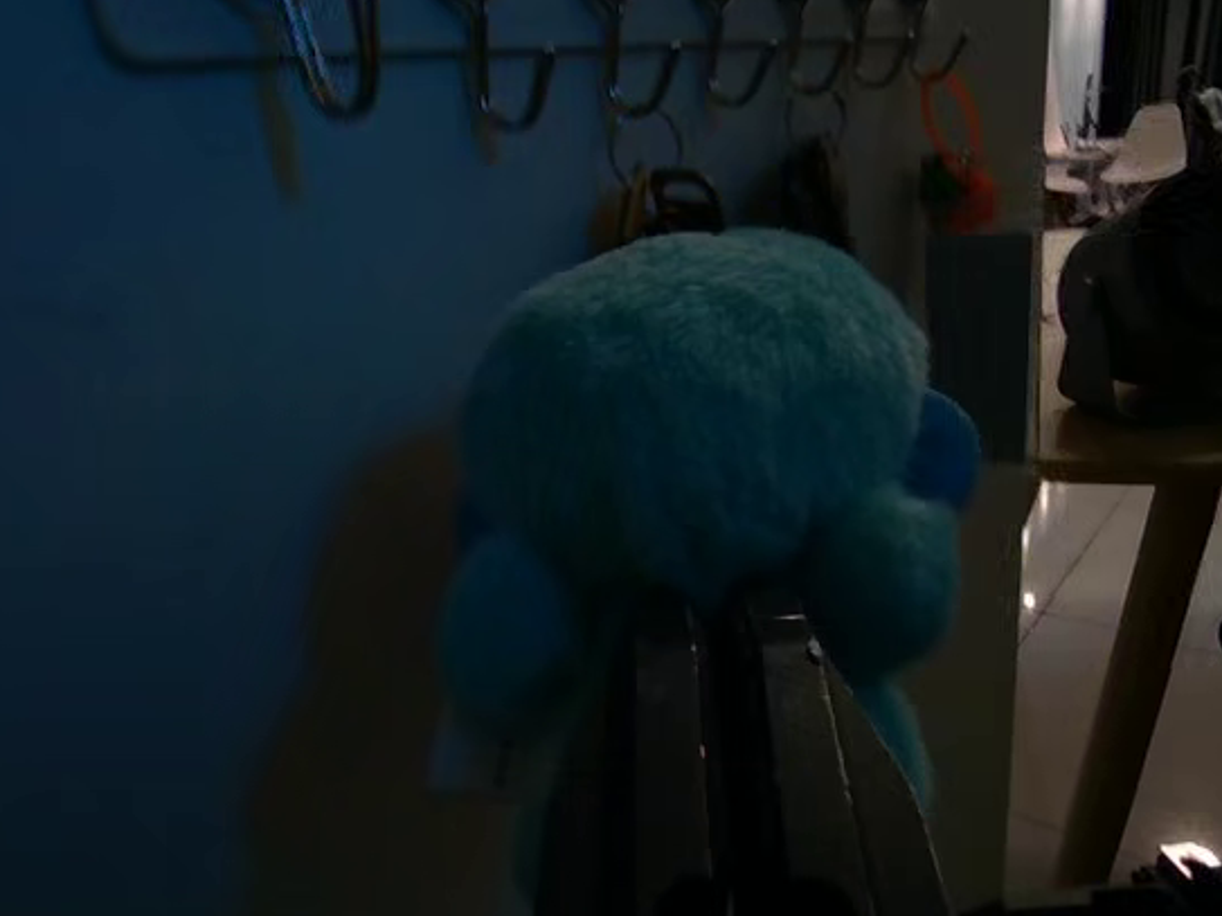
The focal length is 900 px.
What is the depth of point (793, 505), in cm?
10.4
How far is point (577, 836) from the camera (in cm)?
7.4
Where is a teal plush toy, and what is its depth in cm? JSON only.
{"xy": [705, 415], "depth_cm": 10.3}
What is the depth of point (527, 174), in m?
0.200
